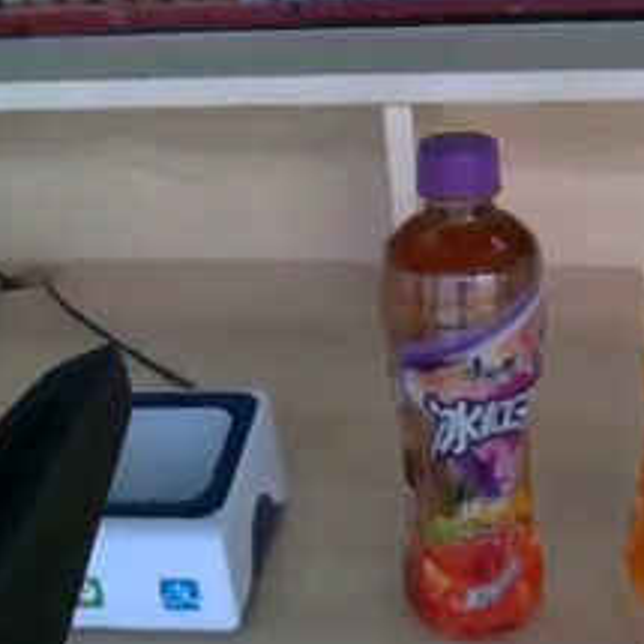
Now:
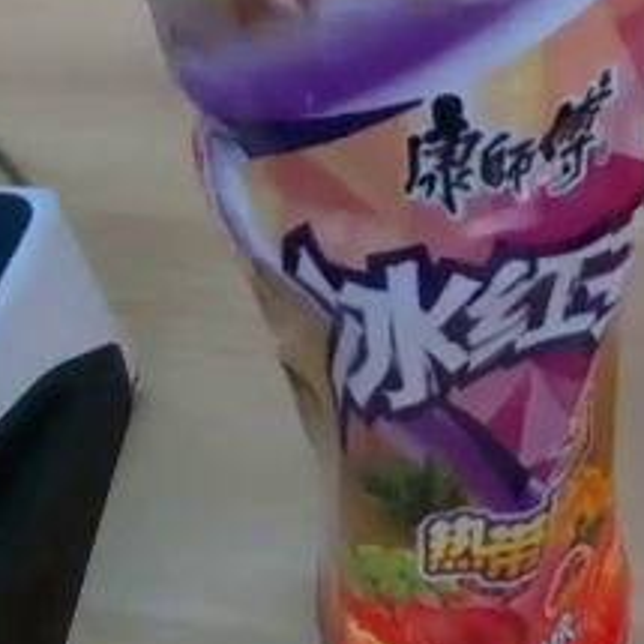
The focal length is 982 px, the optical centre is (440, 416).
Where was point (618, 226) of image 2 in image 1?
[524, 392]
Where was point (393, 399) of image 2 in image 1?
[454, 450]
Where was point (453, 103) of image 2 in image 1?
[478, 358]
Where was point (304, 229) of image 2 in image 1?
[432, 392]
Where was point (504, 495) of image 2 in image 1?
[490, 491]
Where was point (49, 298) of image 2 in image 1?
[262, 441]
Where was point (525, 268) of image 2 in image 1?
[497, 404]
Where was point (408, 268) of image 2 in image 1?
[463, 403]
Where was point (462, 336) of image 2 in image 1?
[478, 427]
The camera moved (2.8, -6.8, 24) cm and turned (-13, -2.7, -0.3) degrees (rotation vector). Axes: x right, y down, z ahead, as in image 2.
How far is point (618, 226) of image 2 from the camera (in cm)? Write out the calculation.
Match in image 1: (524, 392)
Lens distortion: small
Without the rotation = (524, 392) rotated by (13, 2.7, 0.3) degrees = (575, 164)
Shift in y = 164 - 226 = -62 px
Pixels from centre = 164 - 416 = -252 px
Depth = (focal length * move down - pixels from centre * move ahead) / shift = (982 * (-6.8) - (-252) * 24) / (-62) = (-6677.6 - (-6048)) / (-62) = -629.6 / (-62) = 10.2 cm
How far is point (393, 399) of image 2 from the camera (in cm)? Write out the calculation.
Match in image 1: (454, 450)
Lens distortion: small
Without the rotation = (454, 450) rotated by (13, 2.7, 0.3) degrees = (502, 225)
Shift in y = 225 - 399 = -174 px
Pixels from centre = 225 - 416 = -191 px
Depth = (focal length * move down - pixels from centre * move ahead) / shift = (982 * (-6.8) - (-191) * 24) / (-174) = (-6677.6 - (-4584)) / (-174) = -2093.6 / (-174) = 12.0 cm
